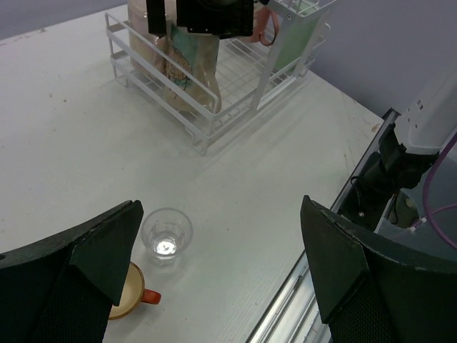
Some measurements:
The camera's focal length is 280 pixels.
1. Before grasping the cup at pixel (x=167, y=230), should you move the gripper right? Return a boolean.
False
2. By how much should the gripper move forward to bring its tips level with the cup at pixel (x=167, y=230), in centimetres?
12.3 cm.
